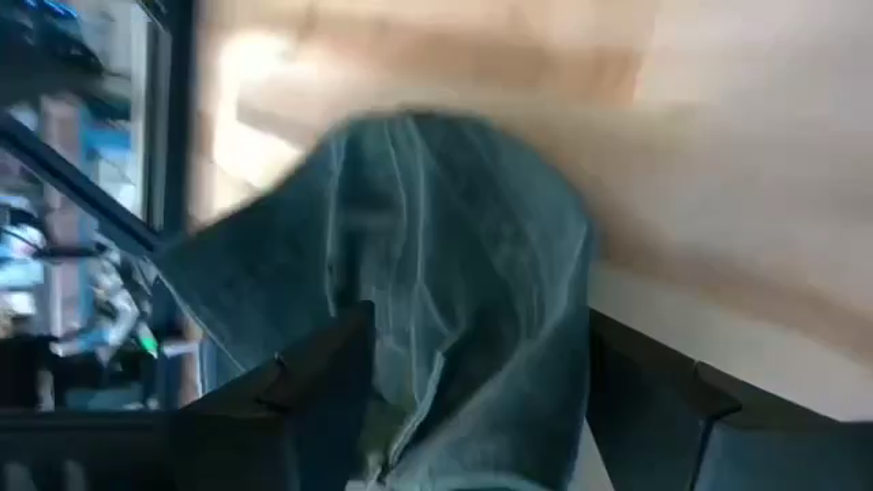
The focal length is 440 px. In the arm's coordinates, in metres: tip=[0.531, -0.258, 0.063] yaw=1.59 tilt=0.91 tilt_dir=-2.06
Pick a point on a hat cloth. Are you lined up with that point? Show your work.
Hat cloth: at (457, 285)
Where the gripper would land if lowered straight down: (591, 311)
Gap right in the image ≈ -0.038 m
Gap up in the image ≈ 0.009 m
Image right, in the arm's axes = (cos(yaw), sin(yaw)) = (cos(1.59), sin(1.59)) = (-0.019, 1.000)
Image up, in the arm's axes = (-sin(yaw), cos(yaw)) = (-1.000, -0.019)
Move = gap right * image right + gap up * image up = -0.038 * (-0.019, 1.000) + 0.009 * (-1.000, -0.019) = (-0.008, -0.038) m
New position = tip + move = (0.531, -0.258) + (-0.008, -0.038) = (0.523, -0.296) m
Length of the move = sqrt((-0.008)^2 + (-0.038)^2) = 0.039 m
Lined up (within 0.02 m)? 0.039 >= 0.02, so no
